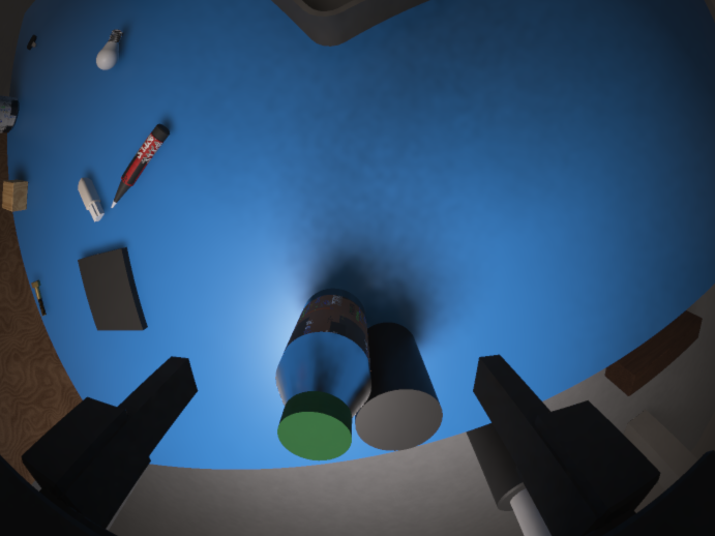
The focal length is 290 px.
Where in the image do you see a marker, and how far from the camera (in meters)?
(141, 159), 0.175 meters

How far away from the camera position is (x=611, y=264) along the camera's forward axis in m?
0.210

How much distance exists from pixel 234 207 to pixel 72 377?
0.367 m

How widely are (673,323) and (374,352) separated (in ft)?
5.917

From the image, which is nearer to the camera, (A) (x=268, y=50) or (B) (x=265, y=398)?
(A) (x=268, y=50)

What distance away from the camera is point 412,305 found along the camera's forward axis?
217 millimetres

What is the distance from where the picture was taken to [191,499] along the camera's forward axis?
120.2 centimetres

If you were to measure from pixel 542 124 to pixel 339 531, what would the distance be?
6.641ft

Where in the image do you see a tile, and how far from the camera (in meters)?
(112, 292), 0.206 meters

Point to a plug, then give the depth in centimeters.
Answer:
(90,198), 17.9 centimeters

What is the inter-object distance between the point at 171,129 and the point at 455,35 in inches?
9.36

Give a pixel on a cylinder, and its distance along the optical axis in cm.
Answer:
(397, 392), 13.8 cm

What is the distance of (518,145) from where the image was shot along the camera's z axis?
0.188 meters

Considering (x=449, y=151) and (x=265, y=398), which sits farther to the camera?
(x=265, y=398)

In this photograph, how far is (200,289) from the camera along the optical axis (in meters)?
0.213

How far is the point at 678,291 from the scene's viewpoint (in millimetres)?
220

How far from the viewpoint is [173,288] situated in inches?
8.39

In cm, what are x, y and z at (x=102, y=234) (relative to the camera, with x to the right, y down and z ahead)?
(-24.3, -3.3, 20.1)

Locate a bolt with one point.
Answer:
(39, 296)

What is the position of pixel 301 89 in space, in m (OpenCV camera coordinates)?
(-0.040, -0.128, 0.179)

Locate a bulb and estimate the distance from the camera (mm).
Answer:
(113, 54), 145 mm

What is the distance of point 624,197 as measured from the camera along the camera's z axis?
0.194 meters

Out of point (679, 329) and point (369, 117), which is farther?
point (679, 329)
